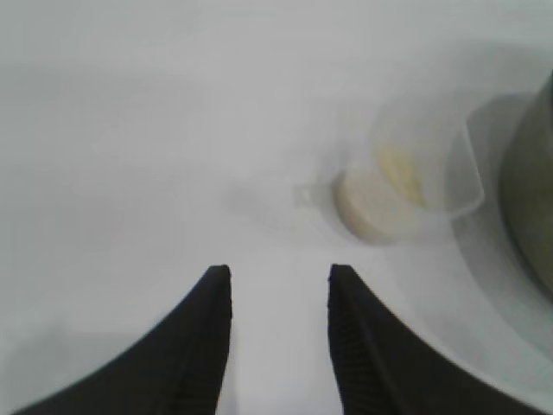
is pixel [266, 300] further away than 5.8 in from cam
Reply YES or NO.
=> YES
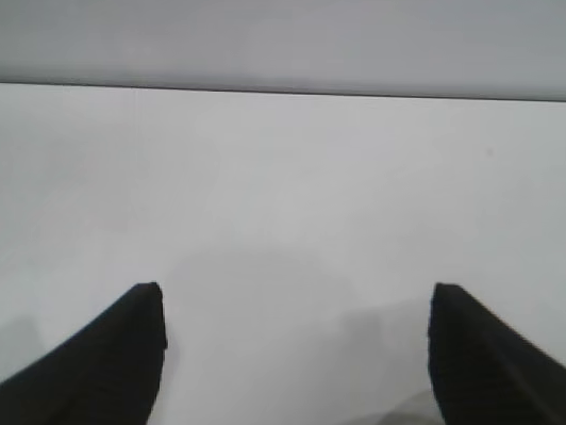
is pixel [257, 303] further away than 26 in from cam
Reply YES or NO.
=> NO
